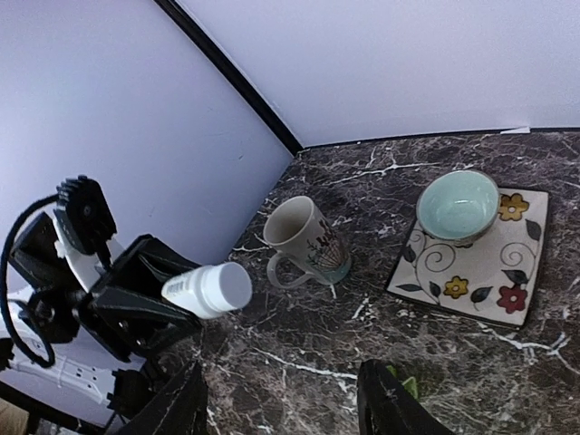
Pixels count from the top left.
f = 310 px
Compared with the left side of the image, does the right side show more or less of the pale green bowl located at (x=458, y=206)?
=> more
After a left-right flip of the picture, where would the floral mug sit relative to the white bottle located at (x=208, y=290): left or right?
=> left
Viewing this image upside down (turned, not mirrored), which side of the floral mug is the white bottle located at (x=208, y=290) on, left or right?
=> right
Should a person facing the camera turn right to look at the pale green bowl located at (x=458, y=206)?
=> no
